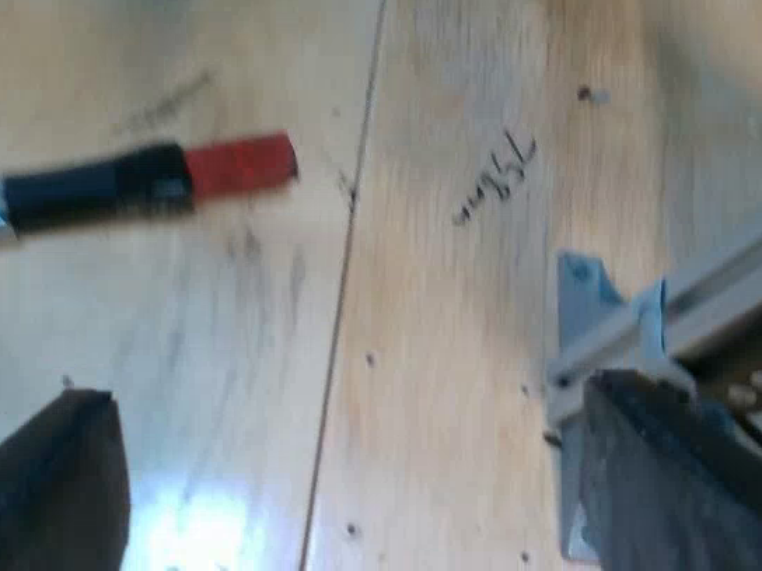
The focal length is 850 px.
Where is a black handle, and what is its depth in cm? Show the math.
Location: (147, 179)
Opposite edges: (6, 200), (189, 174)
Size in pixels = √((189 - 6)² + (200 - 174)²) = 185 px
Physical size ≈ 7.2 cm
Distance = focal length × physical size / size in pixels = 850 × 7.2 / 185 = 33.1 cm
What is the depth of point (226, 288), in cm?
35.9
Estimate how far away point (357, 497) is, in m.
0.331
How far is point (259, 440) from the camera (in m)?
0.333
